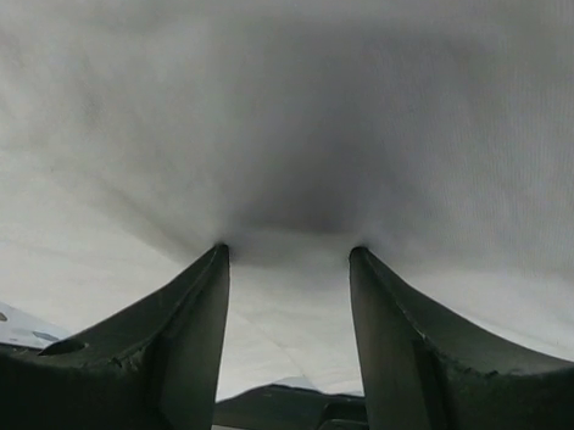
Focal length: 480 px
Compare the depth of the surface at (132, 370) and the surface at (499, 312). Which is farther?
the surface at (499, 312)
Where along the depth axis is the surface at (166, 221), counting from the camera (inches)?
5.7 inches
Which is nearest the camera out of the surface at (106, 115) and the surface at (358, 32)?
the surface at (358, 32)
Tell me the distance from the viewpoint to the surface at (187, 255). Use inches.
6.3 inches
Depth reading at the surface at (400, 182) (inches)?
4.6 inches
